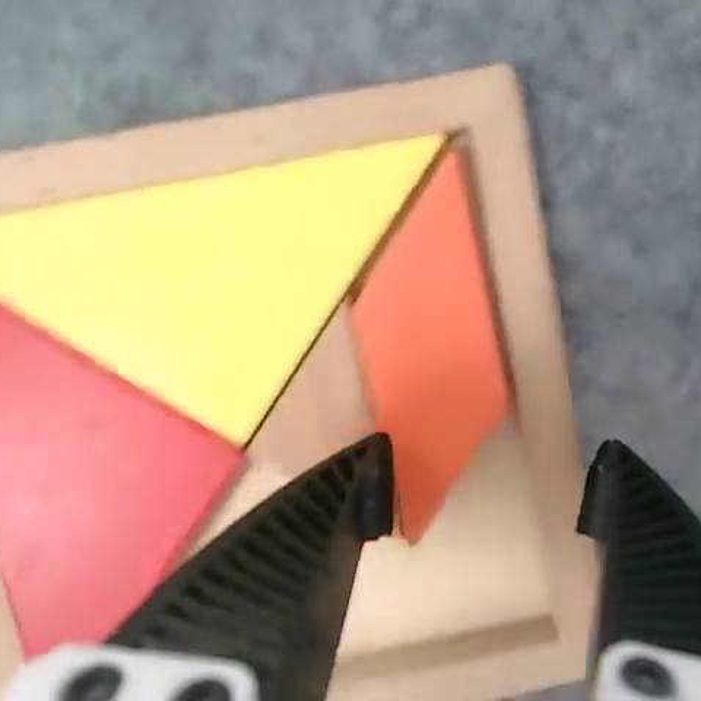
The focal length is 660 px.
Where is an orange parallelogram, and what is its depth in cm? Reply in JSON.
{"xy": [431, 365], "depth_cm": 12.4}
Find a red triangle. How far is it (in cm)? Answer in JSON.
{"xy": [73, 497], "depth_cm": 12.2}
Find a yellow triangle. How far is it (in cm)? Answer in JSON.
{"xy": [202, 276], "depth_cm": 11.9}
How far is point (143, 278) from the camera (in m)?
0.119
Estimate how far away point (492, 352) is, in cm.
12.5
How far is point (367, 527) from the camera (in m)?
0.114
